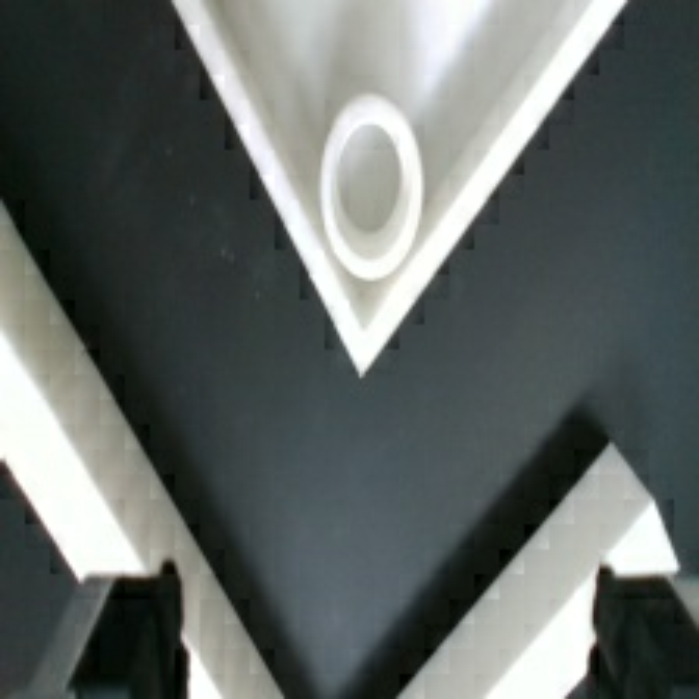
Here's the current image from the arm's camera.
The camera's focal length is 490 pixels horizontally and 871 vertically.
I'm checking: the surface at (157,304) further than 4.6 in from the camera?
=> Yes.
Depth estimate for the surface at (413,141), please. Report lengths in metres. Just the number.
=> 0.151
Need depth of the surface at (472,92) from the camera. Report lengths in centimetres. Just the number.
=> 17.1
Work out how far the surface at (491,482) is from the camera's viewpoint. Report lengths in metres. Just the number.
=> 0.202
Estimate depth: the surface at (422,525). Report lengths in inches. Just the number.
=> 8.0
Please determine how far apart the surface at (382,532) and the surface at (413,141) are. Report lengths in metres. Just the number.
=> 0.095
